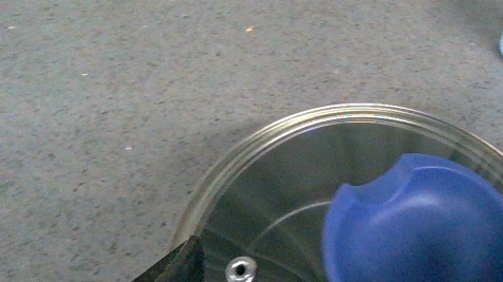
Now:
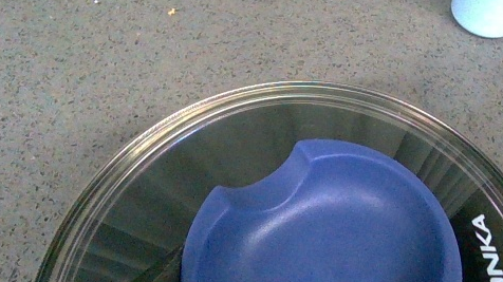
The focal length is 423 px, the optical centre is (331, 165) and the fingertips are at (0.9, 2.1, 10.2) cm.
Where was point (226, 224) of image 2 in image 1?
[353, 212]
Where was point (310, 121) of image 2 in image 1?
[384, 139]
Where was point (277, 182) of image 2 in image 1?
[386, 182]
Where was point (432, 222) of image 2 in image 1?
out of view
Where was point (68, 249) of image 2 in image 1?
[194, 225]
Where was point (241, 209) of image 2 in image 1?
[363, 202]
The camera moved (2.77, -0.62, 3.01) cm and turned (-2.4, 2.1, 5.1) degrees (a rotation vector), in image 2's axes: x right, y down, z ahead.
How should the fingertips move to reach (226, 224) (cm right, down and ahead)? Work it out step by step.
In image 1: (353, 212)
Lens distortion: small
With the camera's turn undone = (353, 212) rotated by (2.4, -2.1, -5.1) degrees = (341, 193)
Parallax in x = 341 - 226 = 115 px
Pixels from centre = 341 - 331 = 10 px
Depth = (focal length * move right - pixels from centre * move ahead) / parallax = (423 * 2.77 - 10 * 3.01) / 115 = (1171.71 - 30.1) / 115 = 1141.61 / 115 = 9.9 cm
Right of the camera = (x - centre x) * depth / focal length = (226 - 331) * 9.9 / 423 = -2.5 cm
Down from the camera = (y - centre y) * depth / focal length = (224 - 165) * 9.9 / 423 = 1.4 cm
Offset = (right, down, depth) - fingertips = (-2.5, 1.4, 9.9) - (0.9, 2.1, 10.2) = (-3.4, -0.7, -0.3) cm
Is that point where the fingertips would close? maybe
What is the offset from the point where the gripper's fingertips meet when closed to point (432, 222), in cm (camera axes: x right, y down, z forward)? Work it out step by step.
In image 1: out of view, so can't triangulate
Estimated depth ≈ 9.6 cm
Right of the camera = (x - centre x) * depth / focal length = (432 - 331) * 9.6 / 423 = 2.3 cm
Down from the camera = (y - centre y) * depth / focal length = (222 - 165) * 9.6 / 423 = 1.3 cm
Offset = (right, down, depth) - fingertips = (2.3, 1.3, 9.6) - (0.9, 2.1, 10.2) = (1.4, -0.8, -0.6) cm
Is that point where the fingertips would close? maybe
